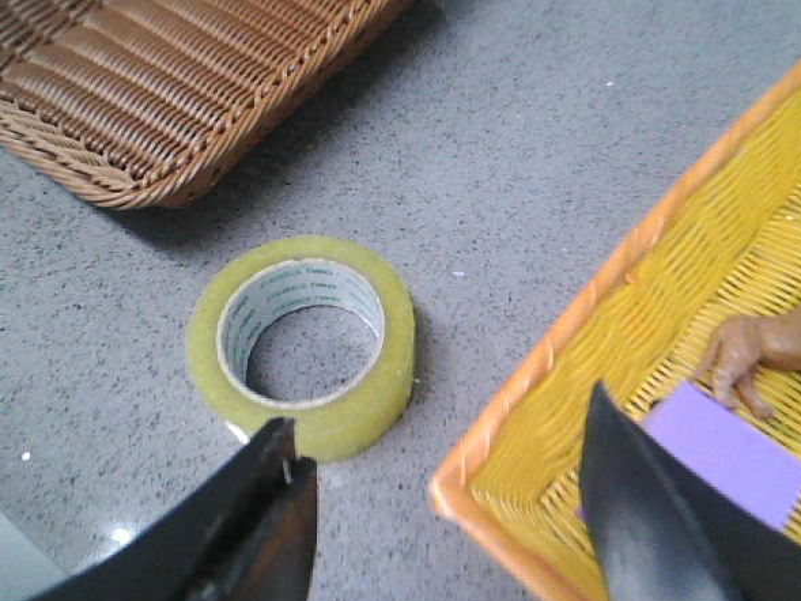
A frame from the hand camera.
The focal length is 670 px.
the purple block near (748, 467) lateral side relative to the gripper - Right
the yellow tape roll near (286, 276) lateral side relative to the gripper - Left
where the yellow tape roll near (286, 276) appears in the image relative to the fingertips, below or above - Above
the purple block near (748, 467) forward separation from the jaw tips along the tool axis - 5.0 inches
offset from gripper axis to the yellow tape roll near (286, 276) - Left: 3.2 inches, then down: 2.1 inches
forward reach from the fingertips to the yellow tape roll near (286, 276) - 9.2 inches
